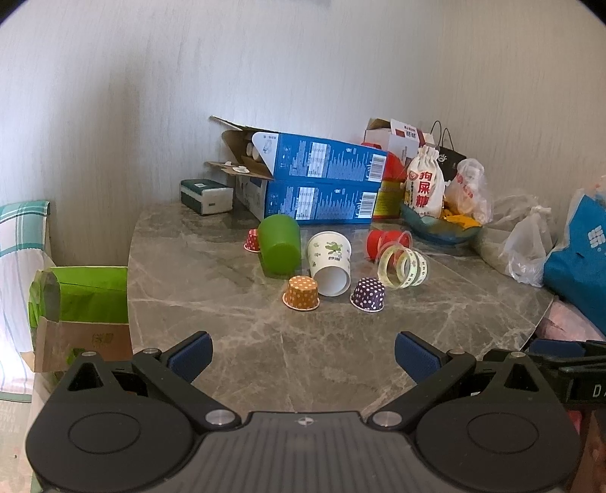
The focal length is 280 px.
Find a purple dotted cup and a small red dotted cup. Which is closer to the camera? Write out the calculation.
Purple dotted cup: at (368, 295), depth ≈ 37.3 cm
Small red dotted cup: at (252, 240), depth ≈ 48.6 cm
Comparison: 37.3 < 48.6
Closer to the camera: purple dotted cup
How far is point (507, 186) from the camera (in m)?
0.823
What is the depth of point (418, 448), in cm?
4.7
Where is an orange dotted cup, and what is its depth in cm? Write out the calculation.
Pixel: (302, 293)
Edge pixels: (283, 293), (318, 293)
Span in the image = 318 − 283 = 35 px
Actual span ≈ 4.4 cm
Distance from the camera = focal length × actual span ÷ span in the image = 280 × 4.4 ÷ 35 = 35.2 cm
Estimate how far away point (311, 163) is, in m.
0.582
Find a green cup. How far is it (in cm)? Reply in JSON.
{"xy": [279, 247], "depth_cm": 40.6}
